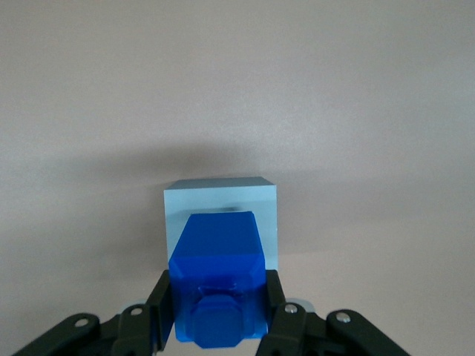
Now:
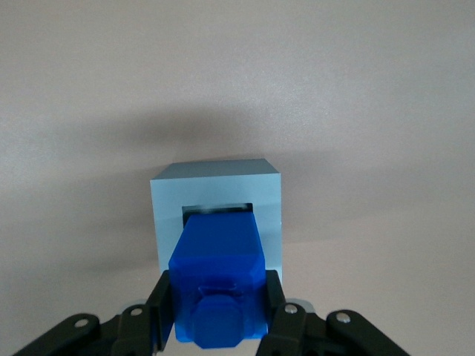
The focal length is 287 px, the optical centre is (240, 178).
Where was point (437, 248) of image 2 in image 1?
[420, 260]
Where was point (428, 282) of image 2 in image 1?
[414, 294]
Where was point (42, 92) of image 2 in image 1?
[66, 116]
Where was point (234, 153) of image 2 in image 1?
[234, 172]
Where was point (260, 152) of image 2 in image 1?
[257, 171]
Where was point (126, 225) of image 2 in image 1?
[134, 237]
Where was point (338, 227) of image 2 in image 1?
[329, 240]
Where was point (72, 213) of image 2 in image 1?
[84, 226]
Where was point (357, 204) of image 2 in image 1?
[345, 218]
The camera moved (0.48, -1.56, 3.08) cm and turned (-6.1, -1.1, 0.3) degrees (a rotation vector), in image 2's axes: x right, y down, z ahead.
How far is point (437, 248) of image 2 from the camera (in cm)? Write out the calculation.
Same point in image 1: (420, 260)
Lens distortion: small
Without the rotation = (420, 260) rotated by (6.1, 1.1, -0.3) degrees = (424, 228)
Disparity in y = 228 - 248 = -20 px
Pixels from centre = 228 - 178 = 50 px
Depth = (focal length * move down - pixels from centre * move ahead) / disparity = (287 * (-1.56) - 50 * 3.08) / (-20) = (-447.72 - 154) / (-20) = -601.72 / (-20) = 30.1 cm
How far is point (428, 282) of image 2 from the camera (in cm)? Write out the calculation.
Same point in image 1: (414, 294)
Lens distortion: small
Without the rotation = (414, 294) rotated by (6.1, 1.1, -0.3) degrees = (416, 260)
Disparity in y = 260 - 282 = -22 px
Pixels from centre = 260 - 178 = 82 px
Depth = (focal length * move down - pixels from centre * move ahead) / disparity = (287 * (-1.56) - 82 * 3.08) / (-22) = (-447.72 - 252.56) / (-22) = -700.28 / (-22) = 31.8 cm
